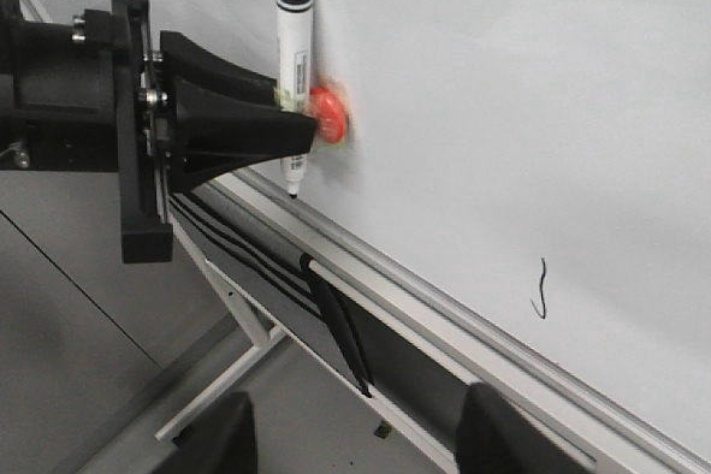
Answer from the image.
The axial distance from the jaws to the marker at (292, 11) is 17.5cm.
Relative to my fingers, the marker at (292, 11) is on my left.
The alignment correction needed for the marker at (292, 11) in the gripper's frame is 2.7cm left and 8.5cm up.
